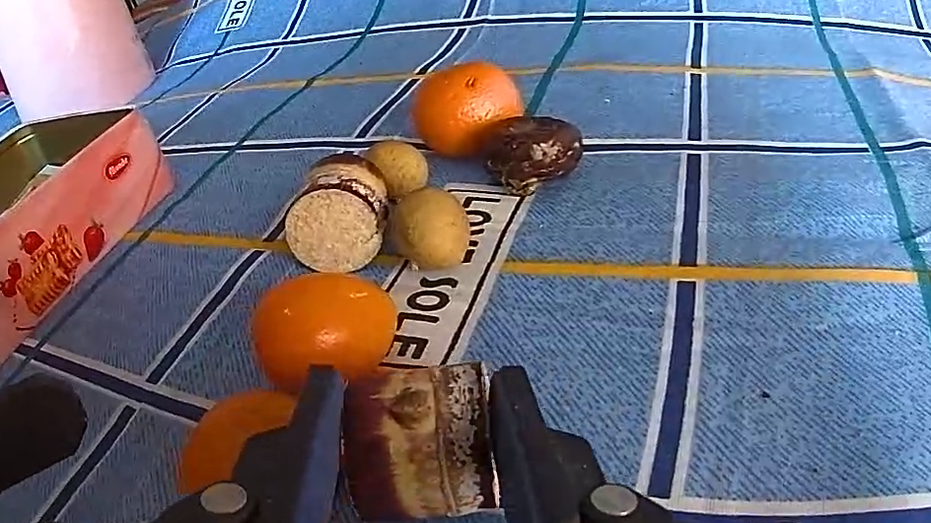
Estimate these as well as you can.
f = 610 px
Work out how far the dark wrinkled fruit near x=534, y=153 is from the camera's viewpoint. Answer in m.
0.211 meters
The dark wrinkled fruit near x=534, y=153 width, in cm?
3.7 centimeters
